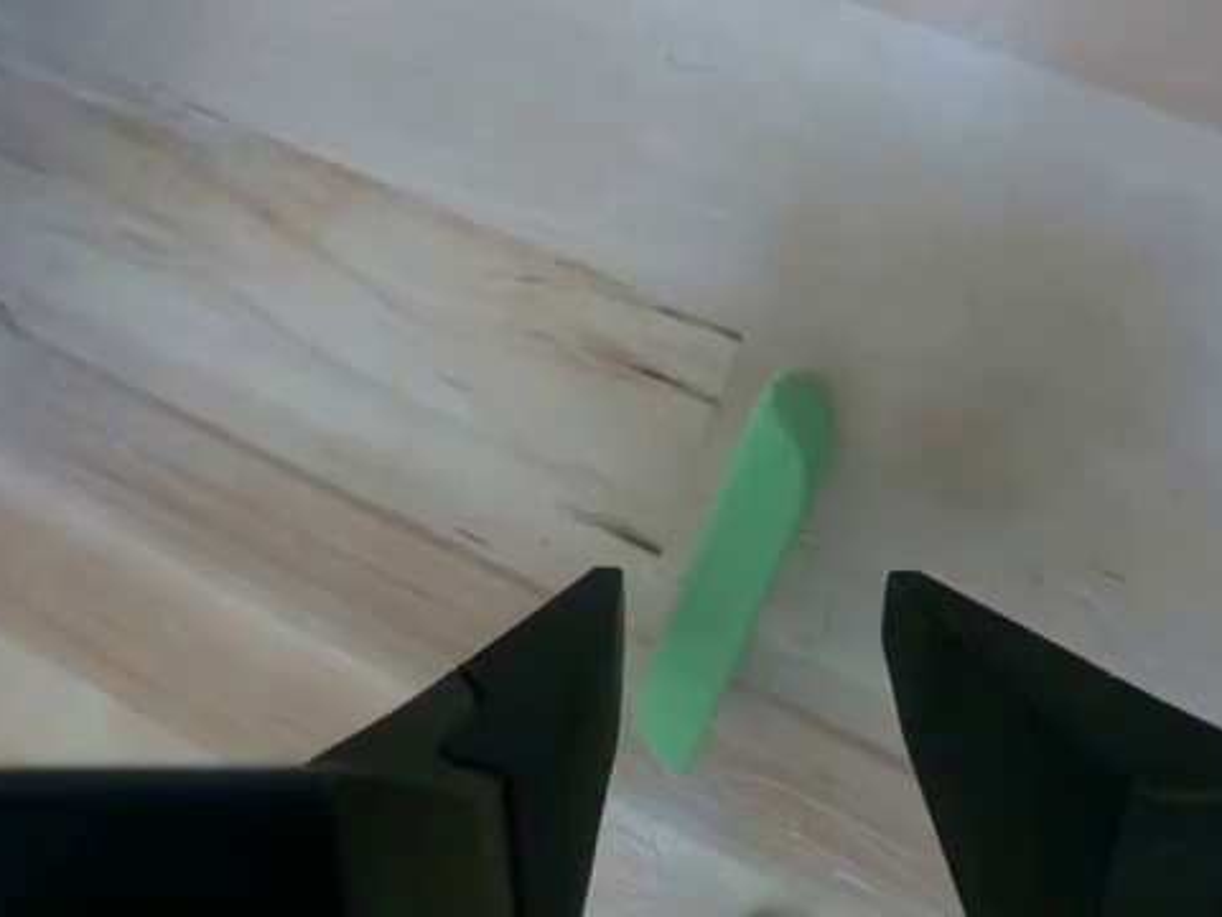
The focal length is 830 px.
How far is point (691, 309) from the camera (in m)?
0.120
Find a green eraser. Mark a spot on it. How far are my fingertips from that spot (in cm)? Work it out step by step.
Where the fingertips would meet: pixel (757, 602), depth ≈ 10.9 cm
Green eraser: pixel (787, 441), depth ≈ 11.6 cm
Forward = object depth − fingertip depth = 11.6 − 10.9 = 0.7 cm
Right of the fingertips ≈ 0.5 cm
Down from the fingertips ≈ -2.1 cm
Distance = √(forward² + right² + down²) = √(0.7² + 0.5² + (-2.1)²) = 2.3 cm
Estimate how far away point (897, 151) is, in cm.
10.6
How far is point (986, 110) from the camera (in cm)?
10.1
